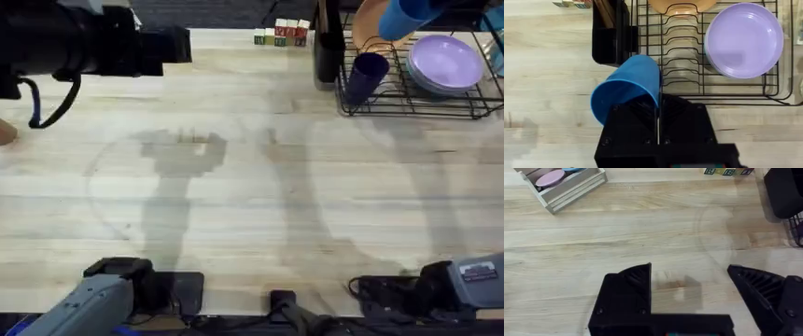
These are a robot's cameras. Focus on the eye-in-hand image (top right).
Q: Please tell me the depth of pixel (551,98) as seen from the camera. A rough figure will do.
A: 48 centimeters
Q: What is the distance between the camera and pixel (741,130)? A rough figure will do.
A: 46 centimeters
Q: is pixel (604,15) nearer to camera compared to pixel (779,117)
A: Yes
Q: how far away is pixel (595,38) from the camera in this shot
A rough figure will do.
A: 35 centimeters
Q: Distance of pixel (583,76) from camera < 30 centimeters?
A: No
